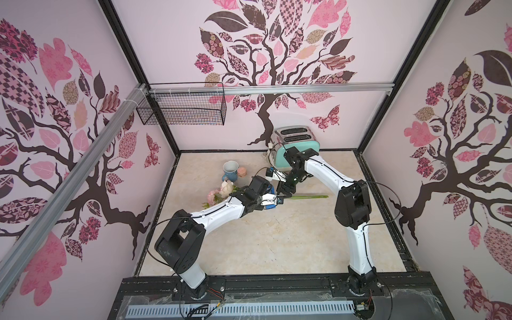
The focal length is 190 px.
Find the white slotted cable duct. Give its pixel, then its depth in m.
(328, 307), 0.720 m
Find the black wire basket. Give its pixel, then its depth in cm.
(175, 107), 122.7 cm
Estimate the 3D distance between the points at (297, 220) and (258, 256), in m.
0.250
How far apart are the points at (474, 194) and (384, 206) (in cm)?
43.9
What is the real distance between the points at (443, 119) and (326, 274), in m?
0.746
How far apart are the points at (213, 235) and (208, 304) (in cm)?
26.3
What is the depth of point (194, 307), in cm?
73.8
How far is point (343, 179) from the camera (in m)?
0.596
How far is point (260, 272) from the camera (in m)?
0.788
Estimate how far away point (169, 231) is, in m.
0.471
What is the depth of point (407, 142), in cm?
88.7
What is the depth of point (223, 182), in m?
0.864
